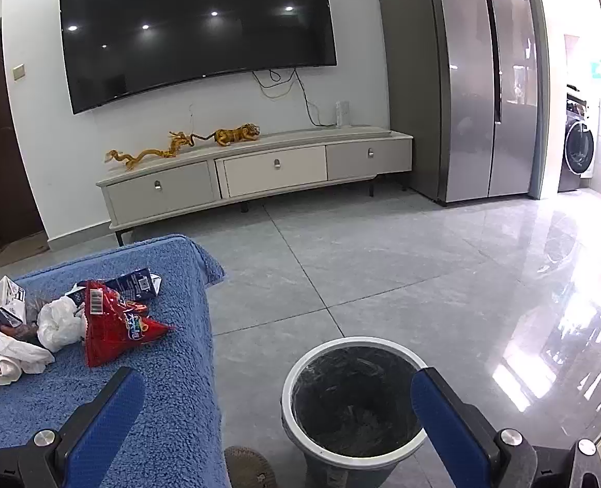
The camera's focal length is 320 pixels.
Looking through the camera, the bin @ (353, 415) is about 2 ft away.
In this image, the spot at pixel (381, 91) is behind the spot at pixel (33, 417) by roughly 6 ft.
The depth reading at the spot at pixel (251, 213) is 6 ft.
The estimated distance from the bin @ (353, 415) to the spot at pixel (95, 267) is 2 ft.
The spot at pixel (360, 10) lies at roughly 5 ft from the camera.
